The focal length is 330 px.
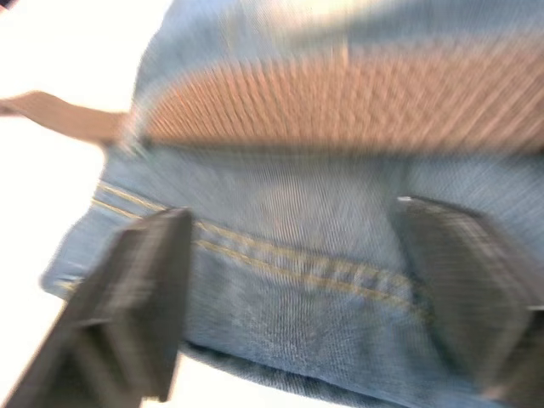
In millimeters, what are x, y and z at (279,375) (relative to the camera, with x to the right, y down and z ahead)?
(2, 52, 96)

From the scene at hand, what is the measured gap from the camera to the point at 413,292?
0.09m

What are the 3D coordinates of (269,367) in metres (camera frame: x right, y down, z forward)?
(-0.001, 0.051, 0.098)

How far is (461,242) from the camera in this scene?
0.232ft

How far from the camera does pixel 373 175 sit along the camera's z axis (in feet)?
0.36

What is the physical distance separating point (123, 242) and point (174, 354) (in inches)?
1.11

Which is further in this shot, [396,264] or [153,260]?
[396,264]

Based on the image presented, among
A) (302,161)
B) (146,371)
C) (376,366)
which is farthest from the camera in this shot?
(302,161)

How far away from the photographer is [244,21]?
0.18 m

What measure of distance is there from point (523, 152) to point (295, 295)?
0.08m

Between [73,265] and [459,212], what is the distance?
0.525 ft

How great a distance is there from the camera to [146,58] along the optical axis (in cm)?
19.4

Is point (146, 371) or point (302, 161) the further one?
point (302, 161)

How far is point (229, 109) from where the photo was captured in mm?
139

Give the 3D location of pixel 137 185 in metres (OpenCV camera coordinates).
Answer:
(-0.065, -0.005, 0.158)

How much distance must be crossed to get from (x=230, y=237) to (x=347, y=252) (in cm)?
4.2

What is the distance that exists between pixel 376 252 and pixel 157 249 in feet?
0.21

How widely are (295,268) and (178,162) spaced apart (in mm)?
77

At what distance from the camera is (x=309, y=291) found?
0.333 ft

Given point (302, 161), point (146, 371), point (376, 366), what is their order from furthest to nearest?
point (302, 161) → point (376, 366) → point (146, 371)

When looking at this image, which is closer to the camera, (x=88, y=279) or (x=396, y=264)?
(x=88, y=279)

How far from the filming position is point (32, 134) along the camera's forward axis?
0.845ft

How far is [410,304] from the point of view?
9.0 centimetres
